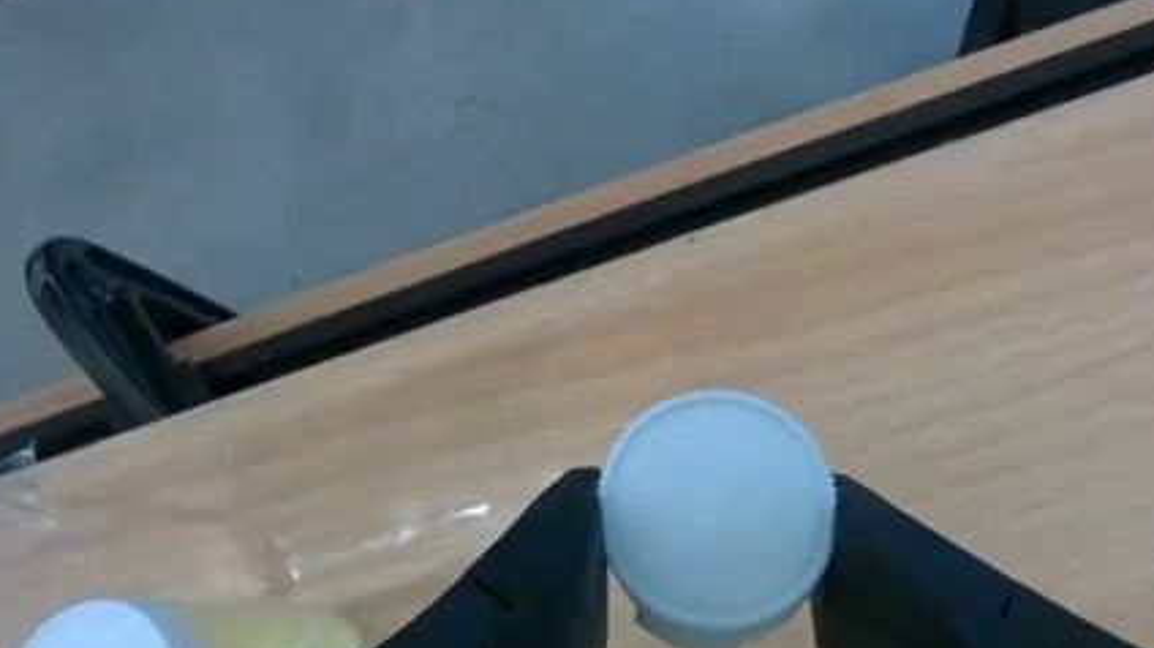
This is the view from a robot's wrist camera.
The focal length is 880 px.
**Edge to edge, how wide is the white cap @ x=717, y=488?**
I'd say 0.025 m.

